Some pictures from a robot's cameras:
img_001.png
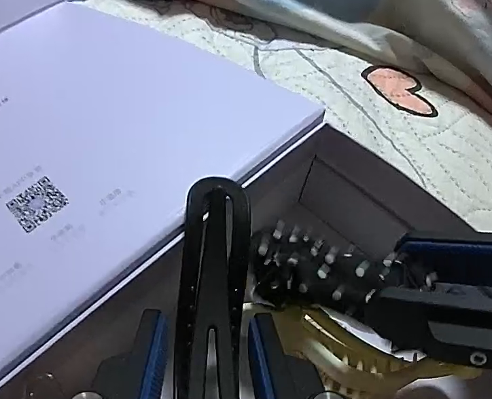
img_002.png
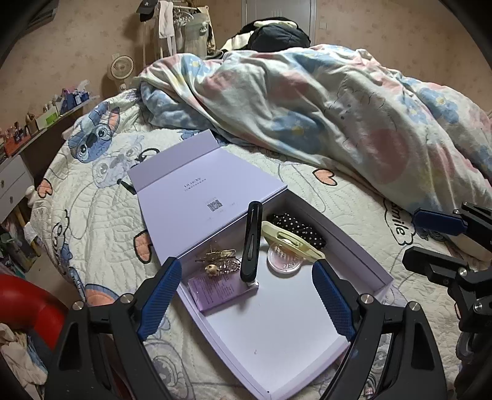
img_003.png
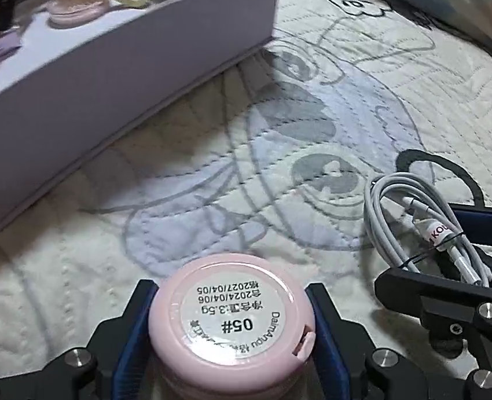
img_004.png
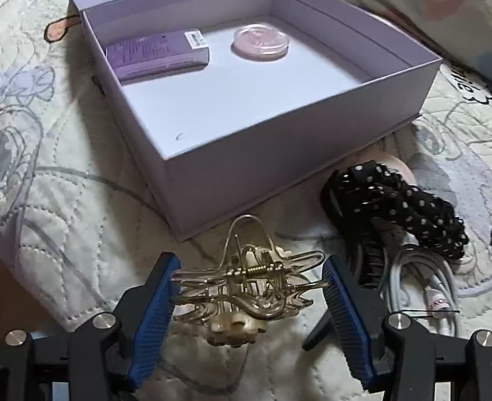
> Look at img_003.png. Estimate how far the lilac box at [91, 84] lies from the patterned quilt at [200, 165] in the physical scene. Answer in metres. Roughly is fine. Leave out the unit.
0.07
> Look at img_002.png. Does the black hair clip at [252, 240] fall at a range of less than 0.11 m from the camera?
no
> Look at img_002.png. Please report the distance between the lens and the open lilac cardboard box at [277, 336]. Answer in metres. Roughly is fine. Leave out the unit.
0.21
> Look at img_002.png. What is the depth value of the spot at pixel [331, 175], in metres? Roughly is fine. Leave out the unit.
0.40
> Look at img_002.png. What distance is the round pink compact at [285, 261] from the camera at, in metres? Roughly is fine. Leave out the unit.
0.27
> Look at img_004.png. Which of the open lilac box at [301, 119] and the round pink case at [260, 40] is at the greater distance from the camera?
round pink case
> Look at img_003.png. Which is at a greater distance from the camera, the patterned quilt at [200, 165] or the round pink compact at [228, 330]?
patterned quilt
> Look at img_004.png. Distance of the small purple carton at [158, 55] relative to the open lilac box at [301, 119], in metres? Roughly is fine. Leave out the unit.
0.16
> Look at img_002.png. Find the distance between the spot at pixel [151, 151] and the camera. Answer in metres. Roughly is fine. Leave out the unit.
0.45
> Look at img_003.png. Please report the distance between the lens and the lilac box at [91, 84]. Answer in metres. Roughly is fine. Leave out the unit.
0.14
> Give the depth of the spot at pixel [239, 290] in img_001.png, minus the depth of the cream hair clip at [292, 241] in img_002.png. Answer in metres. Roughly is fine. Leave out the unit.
-0.14
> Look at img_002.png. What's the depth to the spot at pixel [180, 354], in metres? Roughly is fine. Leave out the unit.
0.18
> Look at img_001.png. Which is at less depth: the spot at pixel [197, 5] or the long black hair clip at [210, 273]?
long black hair clip at [210, 273]
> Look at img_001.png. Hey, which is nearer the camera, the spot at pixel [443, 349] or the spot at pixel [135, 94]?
spot at pixel [443, 349]
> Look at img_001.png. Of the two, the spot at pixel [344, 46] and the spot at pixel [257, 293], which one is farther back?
spot at pixel [344, 46]
